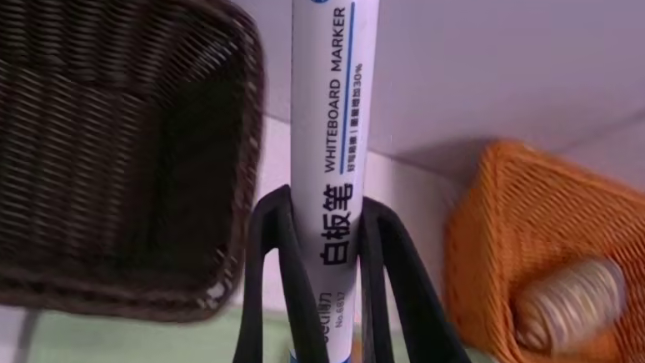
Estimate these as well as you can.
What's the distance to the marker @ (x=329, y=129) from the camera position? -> Roughly 11.0 centimeters
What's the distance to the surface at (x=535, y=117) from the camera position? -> Roughly 44.9 centimeters
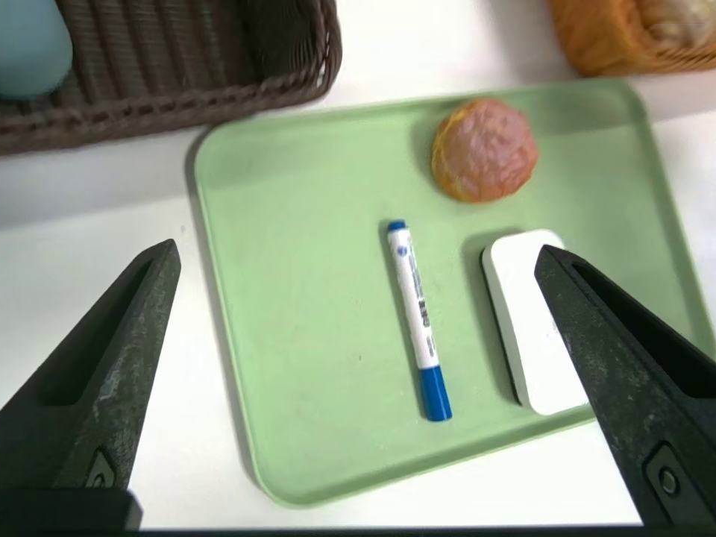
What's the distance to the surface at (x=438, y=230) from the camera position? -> Roughly 37.6 centimeters
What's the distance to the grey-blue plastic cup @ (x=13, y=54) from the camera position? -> Roughly 25.0 centimeters
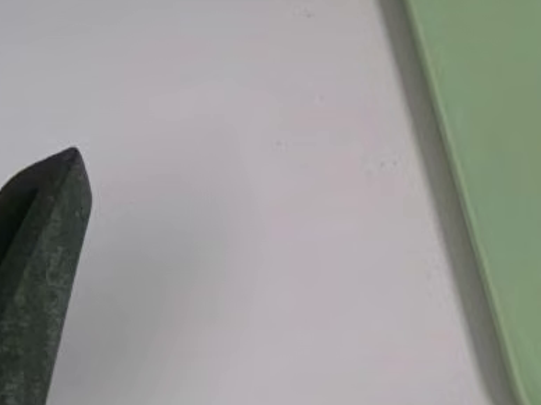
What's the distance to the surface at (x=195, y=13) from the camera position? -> Roughly 32.9 centimeters
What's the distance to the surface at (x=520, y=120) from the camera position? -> Roughly 31.2 centimeters
